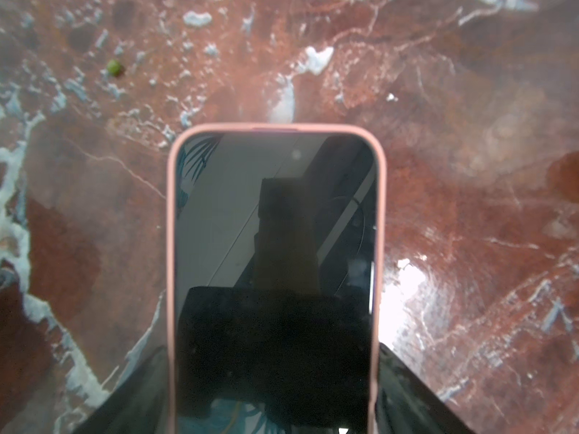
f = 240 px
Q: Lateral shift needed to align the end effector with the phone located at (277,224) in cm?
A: right: 0.3
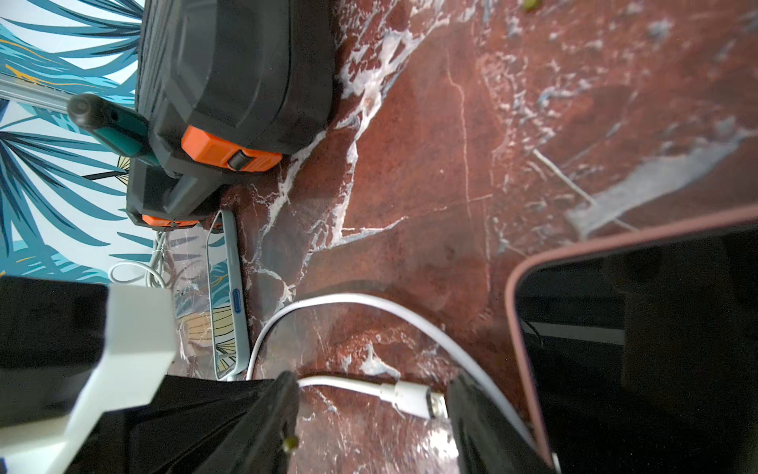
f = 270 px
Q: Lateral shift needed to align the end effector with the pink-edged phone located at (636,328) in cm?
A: right: 6.0
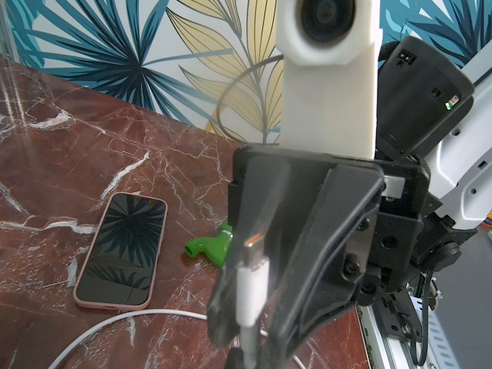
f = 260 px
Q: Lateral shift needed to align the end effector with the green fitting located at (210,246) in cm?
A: left: 4.9
